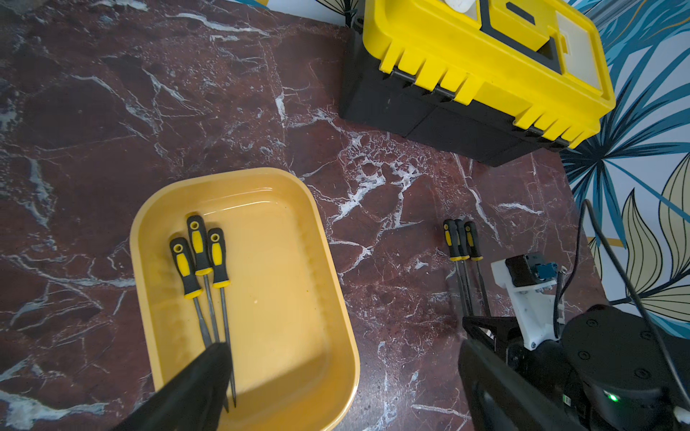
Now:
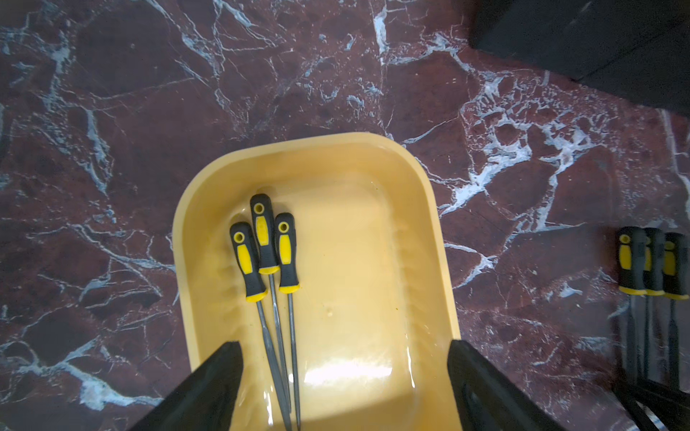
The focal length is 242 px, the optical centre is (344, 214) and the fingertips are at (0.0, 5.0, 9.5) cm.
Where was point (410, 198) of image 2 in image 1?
[305, 210]
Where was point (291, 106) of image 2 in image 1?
[218, 154]
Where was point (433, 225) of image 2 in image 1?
[318, 227]
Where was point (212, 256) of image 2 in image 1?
[155, 265]
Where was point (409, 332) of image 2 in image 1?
[317, 306]
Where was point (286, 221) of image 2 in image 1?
[217, 233]
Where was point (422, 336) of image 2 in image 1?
[327, 307]
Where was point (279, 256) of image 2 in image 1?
[212, 260]
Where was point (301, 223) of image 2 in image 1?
[229, 234]
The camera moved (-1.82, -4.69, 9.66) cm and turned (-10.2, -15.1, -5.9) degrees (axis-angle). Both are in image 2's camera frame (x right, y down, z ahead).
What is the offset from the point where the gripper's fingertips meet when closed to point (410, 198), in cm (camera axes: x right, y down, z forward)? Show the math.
Match in image 1: (305, 210)
Lens distortion: small
Without the rotation = (305, 210) rotated by (10.2, 15.1, 5.9) degrees = (372, 166)
Parallax in x = 372 − 410 = -38 px
Pixels from centre = 372 − 344 = 28 px
Depth = (focal length × move right − pixels from centre × move ahead) / parallax = (242 × (-1.82) − 28 × 9.66) / (-38) = (-440.44 − 270.48) / (-38) = -710.92 / (-38) = 18.7 cm
Right of the camera = (x − centre x) × depth / focal length = (410 − 344) × 18.7 / 242 = 5.1 cm
Down from the camera = (y − centre y) × depth / focal length = (198 − 214) × 18.7 / 242 = -1.2 cm
Offset = (right, down, depth) − fingertips = (5.1, -1.2, 18.7) − (0.0, 5.0, 9.5) = (5.1, -6.2, 9.2) cm
If I closed now, would that point be between the fingertips? no
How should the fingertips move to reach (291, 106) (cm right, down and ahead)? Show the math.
Match in image 1: (218, 154)
Lens distortion: small
Without the rotation = (218, 154) rotated by (10.2, 15.1, 5.9) degrees = (294, 104)
Parallax in x = 294 − 291 = 3 px, too small to triangulate
Depth by eye ≈ 21.8 cm
Right of the camera ≈ -4.8 cm
Down from the camera ≈ -9.1 cm
Offset = (right, down, depth) − fingertips = (-4.8, -9.1, 21.8) − (0.0, 5.0, 9.5) = (-4.8, -14.1, 12.3) cm
If I closed now, would that point be between the fingertips? no
